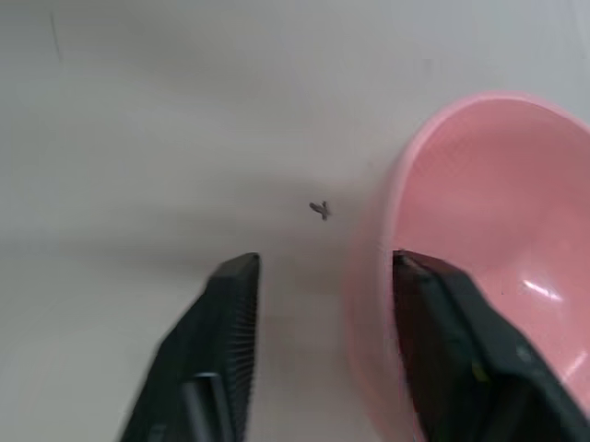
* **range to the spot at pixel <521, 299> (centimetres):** 15.0
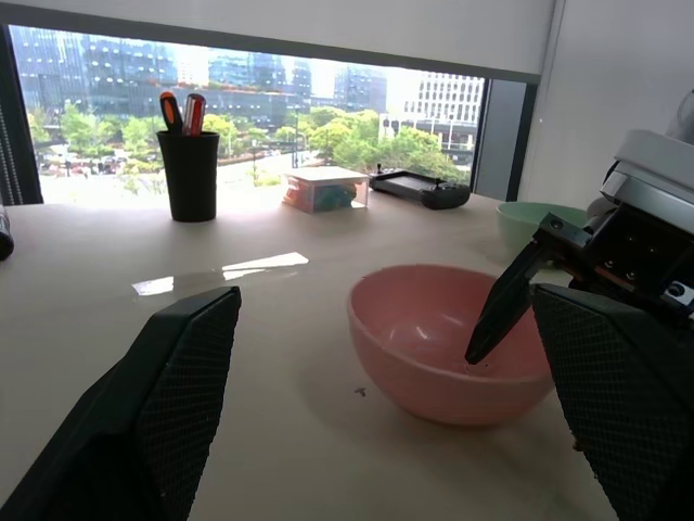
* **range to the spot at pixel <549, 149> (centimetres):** 101.7
